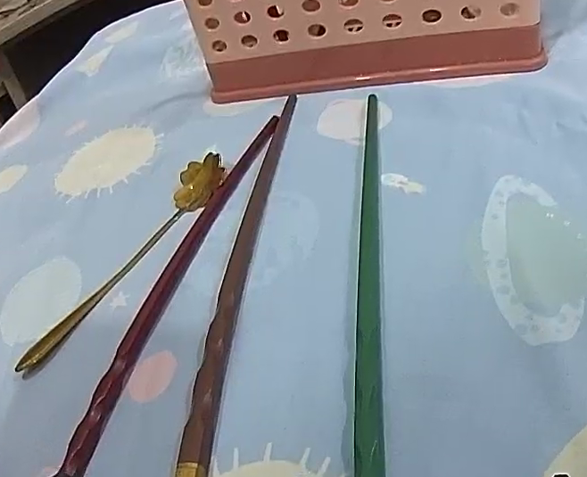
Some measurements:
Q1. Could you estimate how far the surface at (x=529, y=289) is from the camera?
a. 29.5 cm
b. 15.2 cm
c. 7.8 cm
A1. b. 15.2 cm

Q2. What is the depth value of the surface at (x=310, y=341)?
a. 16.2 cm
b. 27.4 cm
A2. a. 16.2 cm

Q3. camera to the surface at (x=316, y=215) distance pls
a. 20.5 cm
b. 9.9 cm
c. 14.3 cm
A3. a. 20.5 cm

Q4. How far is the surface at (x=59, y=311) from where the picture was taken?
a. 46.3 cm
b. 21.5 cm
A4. b. 21.5 cm

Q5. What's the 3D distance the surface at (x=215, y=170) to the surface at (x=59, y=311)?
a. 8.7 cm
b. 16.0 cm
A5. a. 8.7 cm

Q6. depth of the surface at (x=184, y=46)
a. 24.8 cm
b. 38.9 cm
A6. b. 38.9 cm

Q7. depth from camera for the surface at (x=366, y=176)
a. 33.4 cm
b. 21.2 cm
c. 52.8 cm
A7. b. 21.2 cm

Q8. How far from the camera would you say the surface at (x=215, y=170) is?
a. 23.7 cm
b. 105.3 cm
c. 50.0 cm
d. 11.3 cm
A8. a. 23.7 cm

